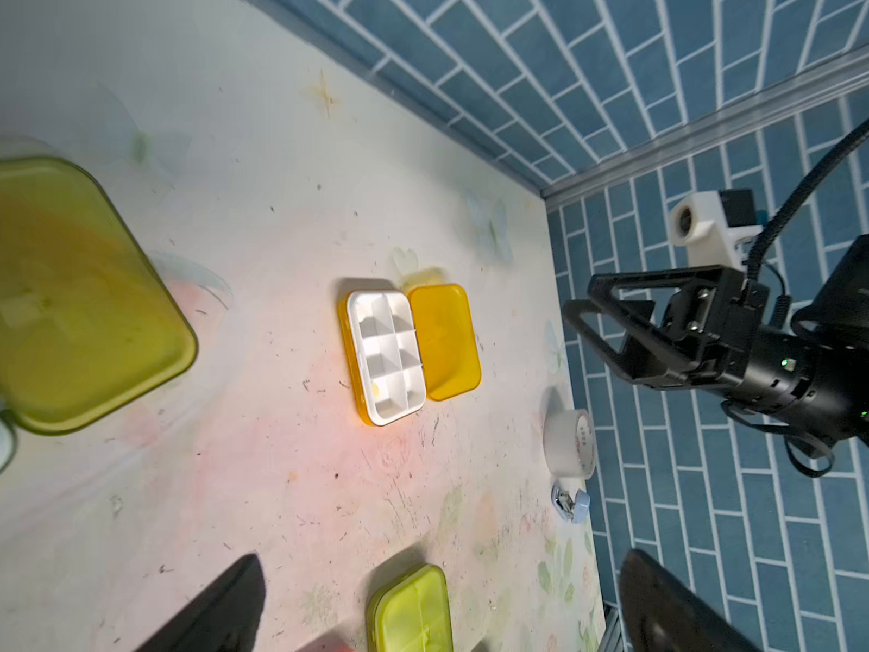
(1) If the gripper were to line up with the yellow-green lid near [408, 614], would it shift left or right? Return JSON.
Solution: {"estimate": "left"}
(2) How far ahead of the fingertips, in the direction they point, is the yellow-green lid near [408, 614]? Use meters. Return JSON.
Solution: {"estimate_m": 0.092}
